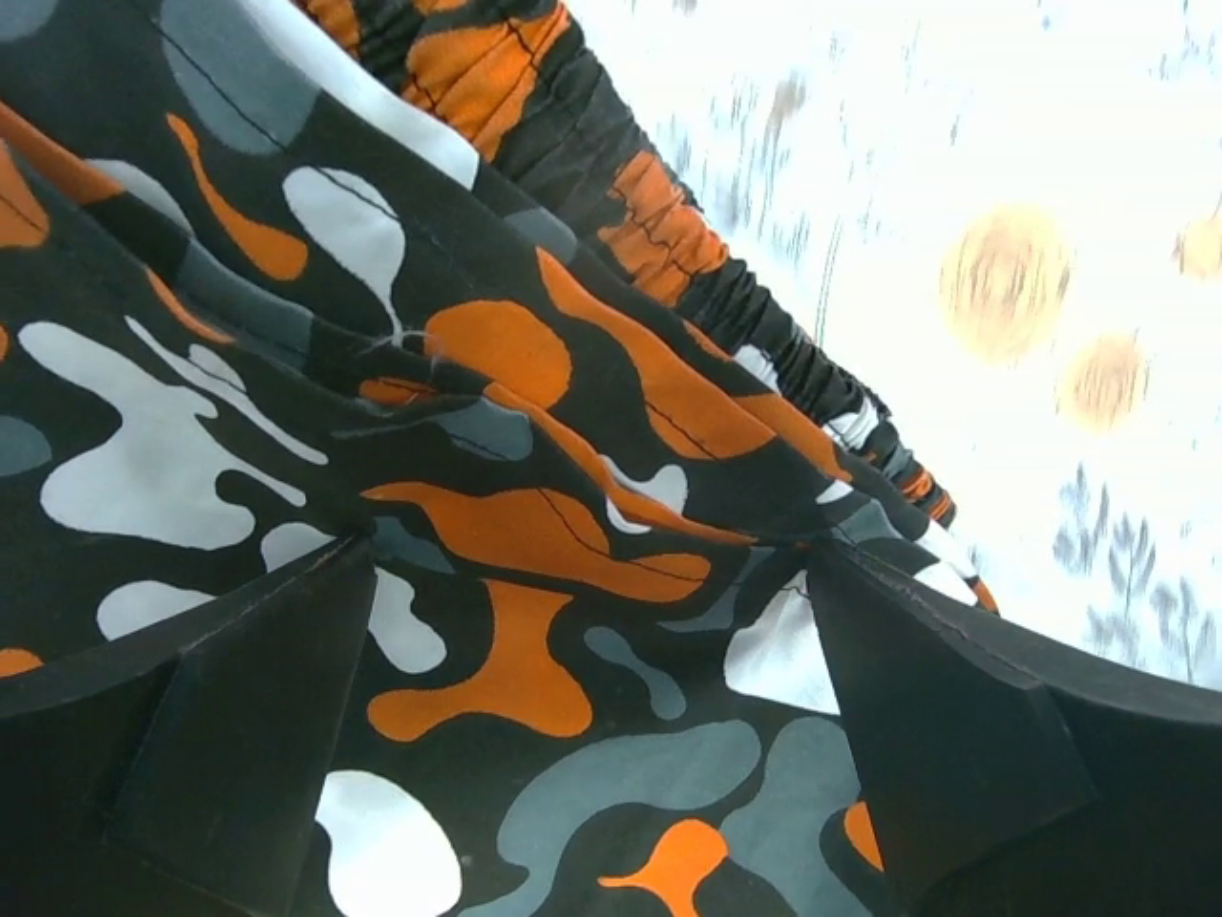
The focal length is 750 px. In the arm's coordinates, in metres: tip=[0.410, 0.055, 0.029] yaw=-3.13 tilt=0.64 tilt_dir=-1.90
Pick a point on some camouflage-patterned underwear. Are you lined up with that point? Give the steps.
Camouflage-patterned underwear: pixel (480, 575)
Spot straight below the gripper: (589, 556)
Error right in the picture ≈ -0.022 m
Error up in the picture ≈ 0.002 m
Picture right, in the arm's axes = (cos(yaw), sin(yaw)) = (cos(-3.13), sin(-3.13)) = (-1.000, -0.012)
Picture up, in the arm's axes = (-sin(yaw), cos(yaw)) = (0.012, -1.000)
Move = error right · picture right + error up · picture up = -0.022 · (-1.000, -0.012) + 0.002 · (0.012, -1.000) = (0.022, -0.002) m
Goal = tip + move = (0.410, 0.055) + (0.022, -0.002) = (0.432, 0.053) m
Distance to move = √(0.022² + (-0.002)²) = 0.022 m
Lined up (within 0.02 m)? 0.022 ≥ 0.02, so no
